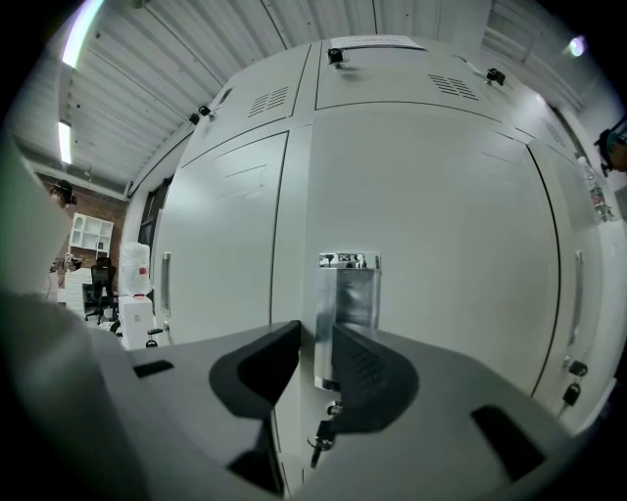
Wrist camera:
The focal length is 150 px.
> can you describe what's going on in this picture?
a gripper with black fingertips is reaching up to a metal handle on a pale metal cabinet, with keys hanging from several of the locks. off to the left there's a water dispenser, a dark office chair and a brick wall. the ceiling is white and ribbed, with bright lights on it.
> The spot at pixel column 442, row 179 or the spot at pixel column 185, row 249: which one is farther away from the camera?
spot at pixel column 185, row 249
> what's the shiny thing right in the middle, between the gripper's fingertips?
it's a metal door handle on the cabinet.
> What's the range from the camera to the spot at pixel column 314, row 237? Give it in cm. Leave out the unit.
12
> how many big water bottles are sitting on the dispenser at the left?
just one
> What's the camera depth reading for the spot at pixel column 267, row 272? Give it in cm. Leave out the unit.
13
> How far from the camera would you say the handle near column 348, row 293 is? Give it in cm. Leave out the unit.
10
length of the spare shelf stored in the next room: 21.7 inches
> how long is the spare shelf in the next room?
the spare shelf is 21.7 inches long.
